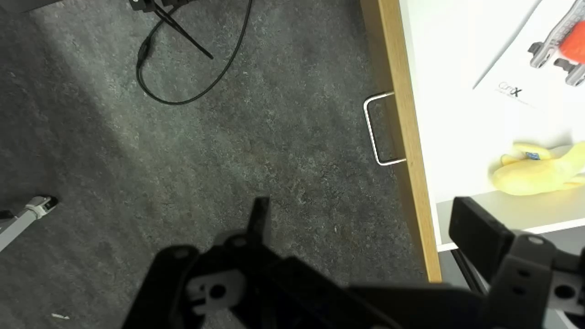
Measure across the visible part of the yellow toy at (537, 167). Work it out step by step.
Actual span ≈ 6.7 cm
Endpoints: (537, 145), (538, 193)
Span in pixels = sqrt((538 - 537)^2 + (193 - 145)^2) = 48 px
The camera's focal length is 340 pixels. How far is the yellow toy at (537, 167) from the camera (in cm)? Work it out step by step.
Depth = focal length * actual span / span in pixels = 340 * 6.7 / 48 = 47.5 cm
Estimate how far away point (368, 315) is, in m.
0.07
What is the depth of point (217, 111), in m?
1.34
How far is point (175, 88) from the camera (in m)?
1.30
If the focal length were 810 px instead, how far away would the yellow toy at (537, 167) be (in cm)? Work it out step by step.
Depth = focal length * actual span / span in pixels = 810 * 6.7 / 48 = 113.1 cm
